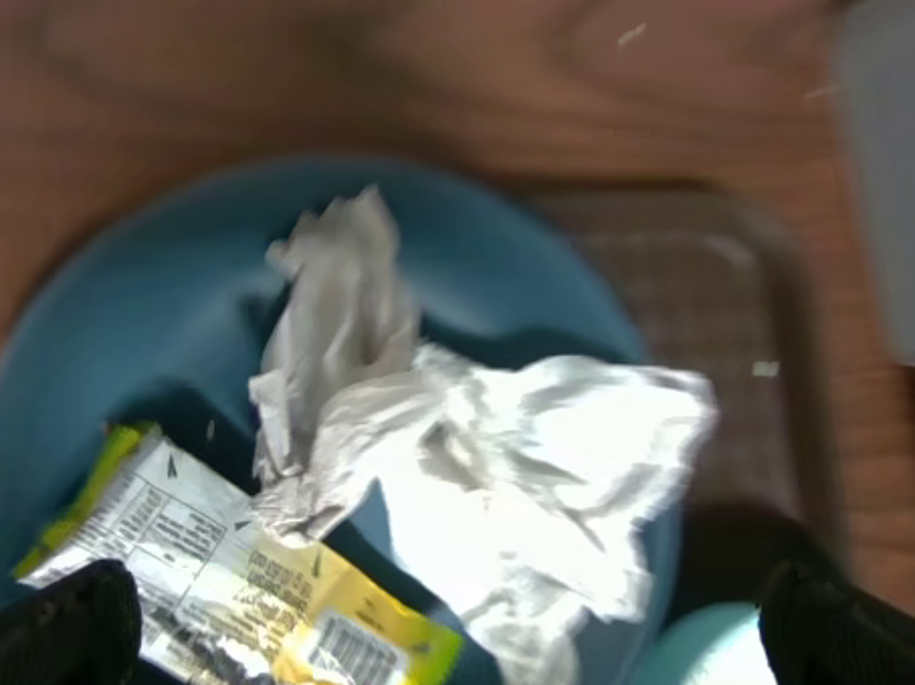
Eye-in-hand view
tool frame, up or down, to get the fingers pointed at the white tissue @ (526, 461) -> down
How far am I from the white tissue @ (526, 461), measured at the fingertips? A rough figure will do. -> 11 centimeters
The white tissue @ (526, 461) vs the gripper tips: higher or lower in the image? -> higher
